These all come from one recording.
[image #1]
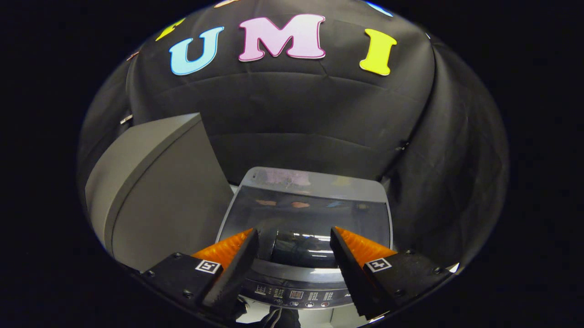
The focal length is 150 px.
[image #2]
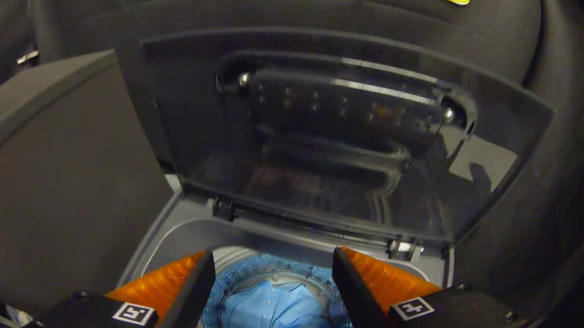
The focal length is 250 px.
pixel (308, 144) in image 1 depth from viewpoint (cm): 77
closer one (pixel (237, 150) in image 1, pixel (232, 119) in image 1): pixel (232, 119) in image 1
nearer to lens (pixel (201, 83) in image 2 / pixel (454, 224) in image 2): pixel (201, 83) in image 2
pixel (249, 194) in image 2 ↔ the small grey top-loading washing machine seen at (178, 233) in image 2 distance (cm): 11
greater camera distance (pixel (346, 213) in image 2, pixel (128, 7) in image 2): pixel (128, 7) in image 2
